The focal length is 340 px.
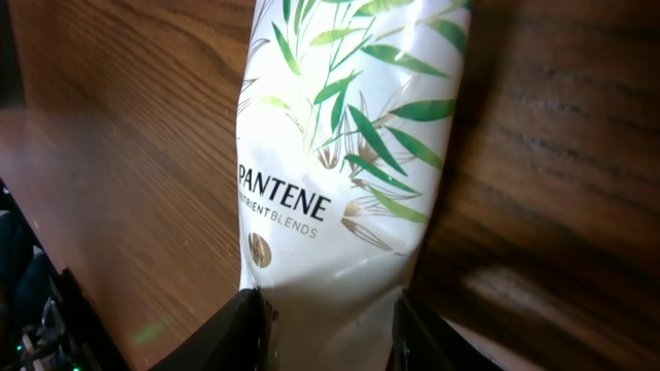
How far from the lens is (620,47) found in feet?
0.197

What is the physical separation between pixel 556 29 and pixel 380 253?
0.192 feet

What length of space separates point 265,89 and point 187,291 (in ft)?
0.549

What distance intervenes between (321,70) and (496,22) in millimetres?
39

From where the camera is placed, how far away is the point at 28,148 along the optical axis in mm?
411

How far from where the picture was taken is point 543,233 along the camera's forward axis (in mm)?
75

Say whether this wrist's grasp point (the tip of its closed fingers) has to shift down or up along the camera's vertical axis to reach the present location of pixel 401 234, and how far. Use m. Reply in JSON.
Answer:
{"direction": "up", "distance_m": 0.023}

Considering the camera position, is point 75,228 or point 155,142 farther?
point 75,228

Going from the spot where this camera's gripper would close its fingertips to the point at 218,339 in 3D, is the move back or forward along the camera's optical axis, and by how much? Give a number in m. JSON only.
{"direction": "back", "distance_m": 0.030}

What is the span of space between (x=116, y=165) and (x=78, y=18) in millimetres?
95

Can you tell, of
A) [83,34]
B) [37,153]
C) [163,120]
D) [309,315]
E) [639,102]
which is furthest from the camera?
[37,153]

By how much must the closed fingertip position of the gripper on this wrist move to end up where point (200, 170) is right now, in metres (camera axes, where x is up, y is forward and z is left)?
(0.041, 0.064, 0.060)

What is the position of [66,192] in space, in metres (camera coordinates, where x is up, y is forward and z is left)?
(-0.008, 0.337, 0.265)

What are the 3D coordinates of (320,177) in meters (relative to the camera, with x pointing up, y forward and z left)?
(0.001, 0.078, 0.002)

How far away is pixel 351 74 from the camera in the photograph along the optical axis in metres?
0.070

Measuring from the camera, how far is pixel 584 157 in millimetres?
67

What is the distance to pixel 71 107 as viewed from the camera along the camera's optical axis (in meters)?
0.262

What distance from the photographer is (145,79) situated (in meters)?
0.174

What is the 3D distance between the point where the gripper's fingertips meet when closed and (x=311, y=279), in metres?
0.017

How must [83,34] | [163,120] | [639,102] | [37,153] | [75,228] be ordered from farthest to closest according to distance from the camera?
[37,153] > [75,228] > [83,34] > [163,120] > [639,102]

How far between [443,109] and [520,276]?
45mm

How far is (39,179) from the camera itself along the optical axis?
16.13 inches

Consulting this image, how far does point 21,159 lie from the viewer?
457 mm

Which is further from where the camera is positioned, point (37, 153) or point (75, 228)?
point (37, 153)

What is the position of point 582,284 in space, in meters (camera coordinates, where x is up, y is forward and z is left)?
(-0.022, 0.073, -0.056)

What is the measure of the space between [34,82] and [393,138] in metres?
0.392

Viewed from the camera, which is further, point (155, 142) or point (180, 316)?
point (180, 316)
